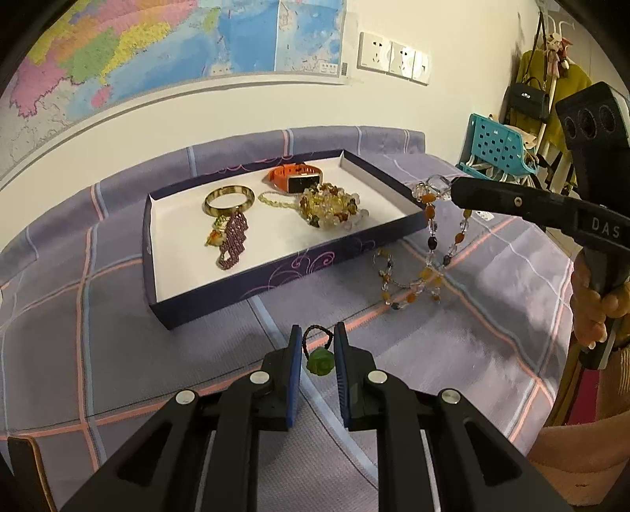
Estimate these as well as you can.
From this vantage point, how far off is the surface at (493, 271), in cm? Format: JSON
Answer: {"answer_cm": 23.1}
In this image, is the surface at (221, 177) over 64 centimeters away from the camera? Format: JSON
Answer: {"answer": false}
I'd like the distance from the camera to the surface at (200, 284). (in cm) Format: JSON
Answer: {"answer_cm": 18.8}
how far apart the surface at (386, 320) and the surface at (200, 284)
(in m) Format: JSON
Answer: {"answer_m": 0.156}
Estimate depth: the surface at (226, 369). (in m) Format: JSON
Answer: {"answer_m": 0.144}
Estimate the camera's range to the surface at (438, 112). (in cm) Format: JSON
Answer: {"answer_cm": 54.0}
